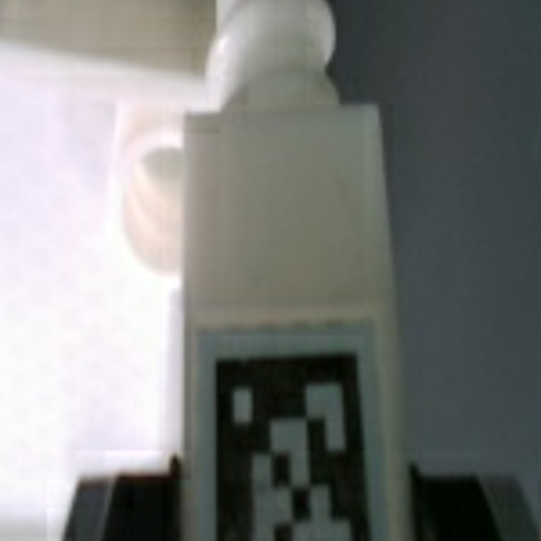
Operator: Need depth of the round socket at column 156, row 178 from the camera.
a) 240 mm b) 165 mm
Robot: b)
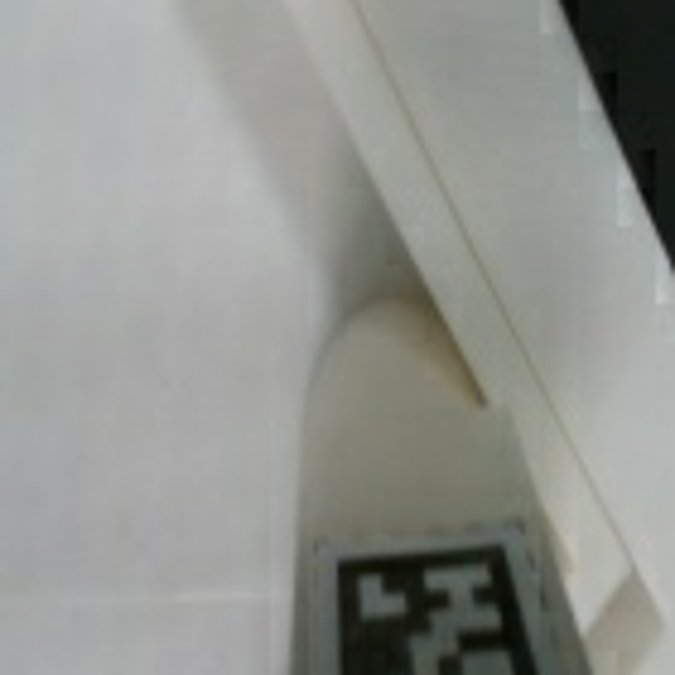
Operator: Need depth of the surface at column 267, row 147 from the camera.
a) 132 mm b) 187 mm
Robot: a)
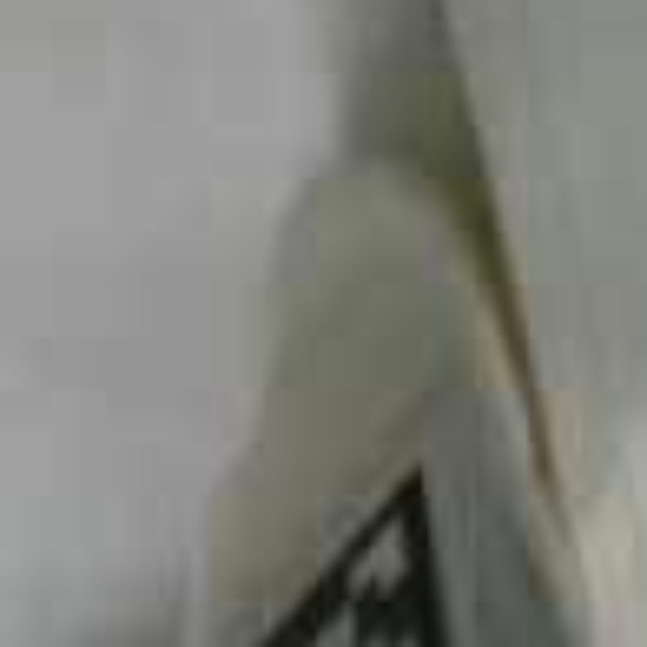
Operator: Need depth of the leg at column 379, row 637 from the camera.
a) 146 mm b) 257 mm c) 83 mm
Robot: c)
